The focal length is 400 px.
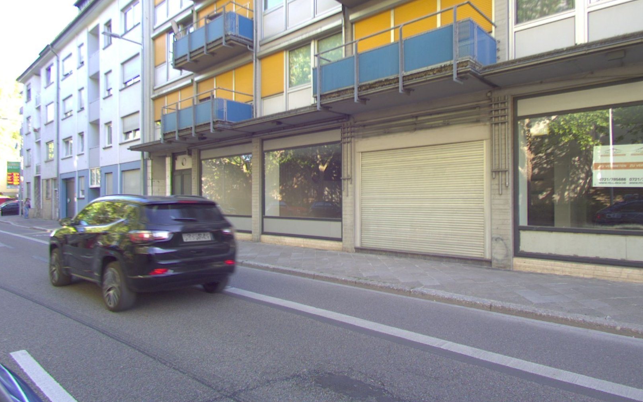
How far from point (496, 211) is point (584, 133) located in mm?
6209

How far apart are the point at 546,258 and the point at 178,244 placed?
649 cm

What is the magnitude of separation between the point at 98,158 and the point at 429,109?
21.6m

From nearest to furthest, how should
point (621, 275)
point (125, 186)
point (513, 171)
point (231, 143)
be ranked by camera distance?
point (621, 275), point (513, 171), point (231, 143), point (125, 186)

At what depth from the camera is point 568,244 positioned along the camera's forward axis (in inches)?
279

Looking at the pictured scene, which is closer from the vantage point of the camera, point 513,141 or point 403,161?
point 513,141

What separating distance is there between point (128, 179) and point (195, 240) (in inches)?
720

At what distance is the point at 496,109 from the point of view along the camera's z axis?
7840 mm

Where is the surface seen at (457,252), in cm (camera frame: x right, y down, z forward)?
(296, 109, 857)

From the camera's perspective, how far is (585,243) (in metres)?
6.91

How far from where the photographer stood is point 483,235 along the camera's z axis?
8.17m

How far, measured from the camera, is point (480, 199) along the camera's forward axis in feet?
26.8

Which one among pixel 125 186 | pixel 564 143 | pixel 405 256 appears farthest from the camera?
pixel 125 186

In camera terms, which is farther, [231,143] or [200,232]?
[231,143]

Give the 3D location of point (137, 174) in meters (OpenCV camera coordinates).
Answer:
(-9.19, -1.27, 20.11)

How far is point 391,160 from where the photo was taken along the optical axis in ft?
31.8

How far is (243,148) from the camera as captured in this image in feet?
45.5

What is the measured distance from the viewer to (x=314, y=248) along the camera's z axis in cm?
1151

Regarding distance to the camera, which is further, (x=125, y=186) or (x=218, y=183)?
(x=125, y=186)

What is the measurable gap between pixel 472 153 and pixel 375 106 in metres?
2.54

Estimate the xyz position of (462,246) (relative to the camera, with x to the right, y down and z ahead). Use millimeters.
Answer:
(3036, 942, 8468)

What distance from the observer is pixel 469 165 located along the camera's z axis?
27.5 ft

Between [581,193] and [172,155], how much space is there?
52.4ft
